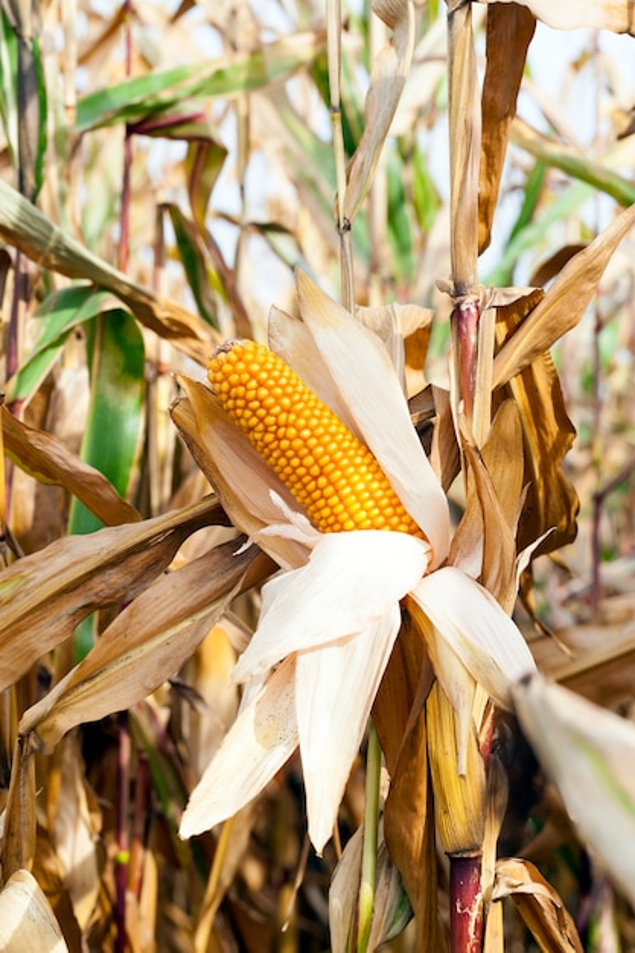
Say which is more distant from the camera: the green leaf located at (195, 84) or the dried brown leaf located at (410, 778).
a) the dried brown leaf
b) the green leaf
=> b
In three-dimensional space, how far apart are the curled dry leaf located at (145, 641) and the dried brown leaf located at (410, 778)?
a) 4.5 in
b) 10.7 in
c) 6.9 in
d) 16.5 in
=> c
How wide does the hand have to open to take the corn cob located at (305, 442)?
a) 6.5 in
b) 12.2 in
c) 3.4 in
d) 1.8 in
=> d
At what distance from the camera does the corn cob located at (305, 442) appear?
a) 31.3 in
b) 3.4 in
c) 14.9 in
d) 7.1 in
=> a
